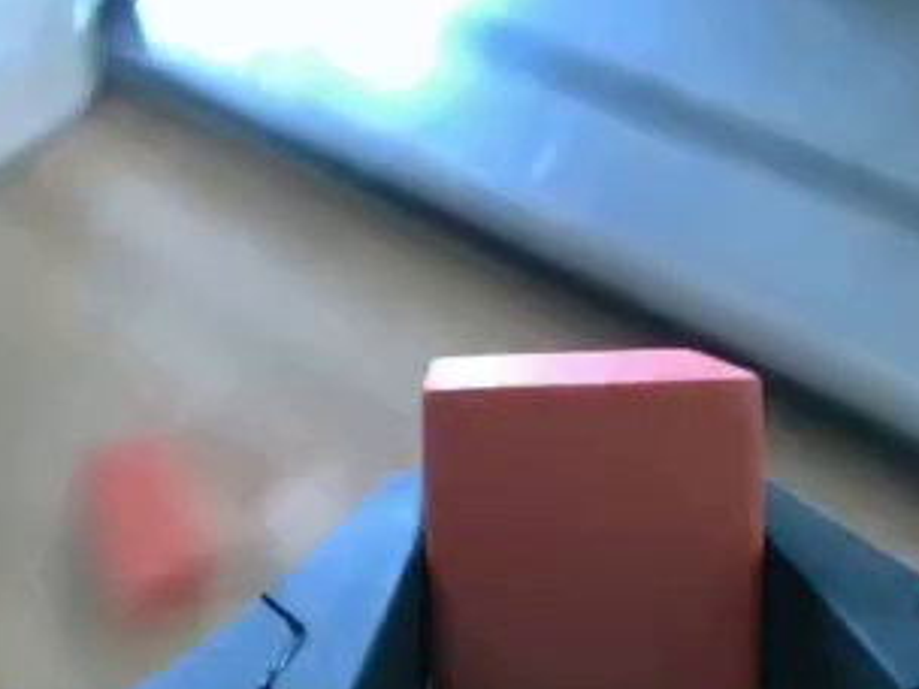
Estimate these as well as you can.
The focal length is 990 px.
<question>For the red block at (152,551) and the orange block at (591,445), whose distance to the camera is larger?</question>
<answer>I'd go with the red block.</answer>
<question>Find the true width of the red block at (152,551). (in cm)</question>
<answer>Looks like 4.0 cm.</answer>
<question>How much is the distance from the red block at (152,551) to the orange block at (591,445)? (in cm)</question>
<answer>Best guess: 26.5 cm.</answer>
